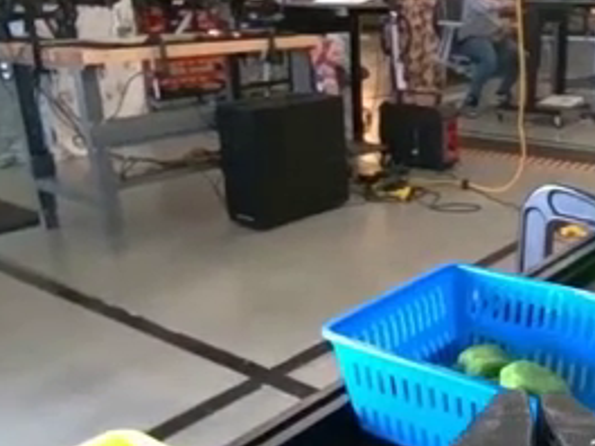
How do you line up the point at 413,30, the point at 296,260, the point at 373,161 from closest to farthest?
the point at 296,260 < the point at 373,161 < the point at 413,30

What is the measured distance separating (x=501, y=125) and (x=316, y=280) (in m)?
2.988

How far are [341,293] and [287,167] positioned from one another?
1082 mm

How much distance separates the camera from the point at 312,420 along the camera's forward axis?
13.37 inches

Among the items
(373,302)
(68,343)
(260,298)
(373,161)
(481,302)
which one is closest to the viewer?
(373,302)

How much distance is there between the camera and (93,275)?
3287mm

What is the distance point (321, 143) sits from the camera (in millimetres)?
3905

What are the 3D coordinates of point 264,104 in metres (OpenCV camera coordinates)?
(-0.134, -0.559, 3.707)

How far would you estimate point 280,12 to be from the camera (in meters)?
4.473

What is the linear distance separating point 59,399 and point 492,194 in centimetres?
253.6

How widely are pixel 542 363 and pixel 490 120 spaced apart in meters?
5.396

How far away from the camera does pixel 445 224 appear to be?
362.7cm

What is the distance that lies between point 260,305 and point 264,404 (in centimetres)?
73.7

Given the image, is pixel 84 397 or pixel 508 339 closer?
pixel 508 339

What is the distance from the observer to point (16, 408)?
2.256 meters

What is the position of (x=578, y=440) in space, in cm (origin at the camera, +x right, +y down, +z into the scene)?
(3.2, 2.5, 7.8)

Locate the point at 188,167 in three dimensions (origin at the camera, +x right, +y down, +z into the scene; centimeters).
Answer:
(-62.0, -31.8, 470.6)

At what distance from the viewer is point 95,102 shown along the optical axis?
3684mm

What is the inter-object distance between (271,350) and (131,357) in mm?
443

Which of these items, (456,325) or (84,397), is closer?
(456,325)

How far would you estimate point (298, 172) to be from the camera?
3842 mm

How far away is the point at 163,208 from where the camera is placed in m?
4.226

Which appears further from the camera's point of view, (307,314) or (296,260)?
(296,260)
